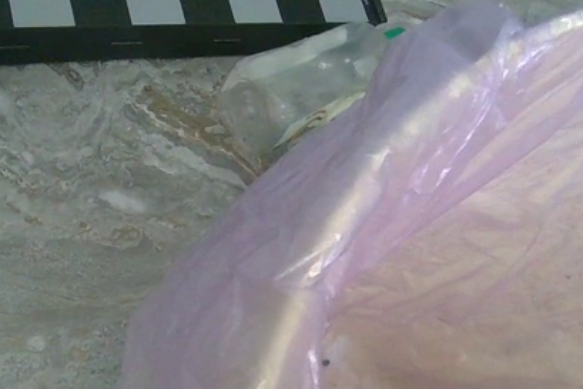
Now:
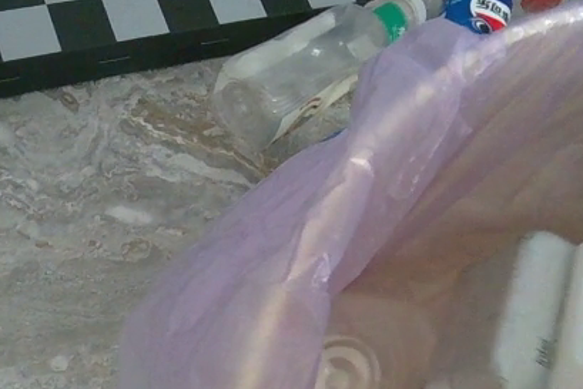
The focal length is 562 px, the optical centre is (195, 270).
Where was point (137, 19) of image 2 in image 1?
[155, 5]
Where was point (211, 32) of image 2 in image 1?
[226, 29]
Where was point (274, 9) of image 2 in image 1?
[289, 16]
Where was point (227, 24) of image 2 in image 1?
[242, 25]
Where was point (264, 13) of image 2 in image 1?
[279, 19]
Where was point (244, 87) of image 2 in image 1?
[254, 89]
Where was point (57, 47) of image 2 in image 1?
[71, 21]
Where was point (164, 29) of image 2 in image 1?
[180, 19]
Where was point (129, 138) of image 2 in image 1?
[130, 124]
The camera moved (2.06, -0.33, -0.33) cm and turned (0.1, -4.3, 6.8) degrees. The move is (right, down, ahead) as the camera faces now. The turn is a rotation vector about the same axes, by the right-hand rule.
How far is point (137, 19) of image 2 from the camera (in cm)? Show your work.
Match in image 1: (155, 5)
Lens distortion: small
Corrected for the turn = (155, 5) rotated by (-0.1, 4.3, -6.8) degrees = (166, 11)
Disparity in x = 166 - 137 = 29 px
Pixels from centre = 166 - 195 = -29 px
Depth = (focal length * move right - pixels from centre * move ahead) / disparity = (562 * 2.06 - (-29) * (-0.33)) / 29 = (1157.72 - 9.57) / 29 = 1148.15 / 29 = 39.6 cm
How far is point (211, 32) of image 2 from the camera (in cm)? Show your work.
Match in image 1: (226, 29)
Lens distortion: small
Corrected for the turn = (226, 29) rotated by (-0.1, 4.3, -6.8) degrees = (239, 24)
Disparity in x = 239 - 211 = 28 px
Pixels from centre = 239 - 195 = 44 px
Depth = (focal length * move right - pixels from centre * move ahead) / disparity = (562 * 2.06 - 44 * (-0.33)) / 28 = (1157.72 - (-14.52)) / 28 = 1172.24 / 28 = 41.9 cm
